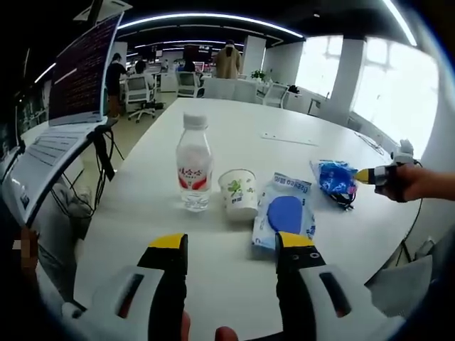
Operator: Could you tell me the width of the paper cup in metres? Tell me briefly.
Robot: 0.061 m
Operator: what is distance of the paper cup to the camera
Answer in metres. Answer in a sentence.
Robot: Its depth is about 0.243 m.
Operator: Sanity check: how long is the paper cup really in metres? Tell me briefly.
Robot: Around 0.092 m, longest side.
Operator: As seen in the photo, which lies farther from the camera: the crumpled blue bag or the white tabletop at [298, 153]? Answer in a sentence.
Robot: The white tabletop is the more distant one.
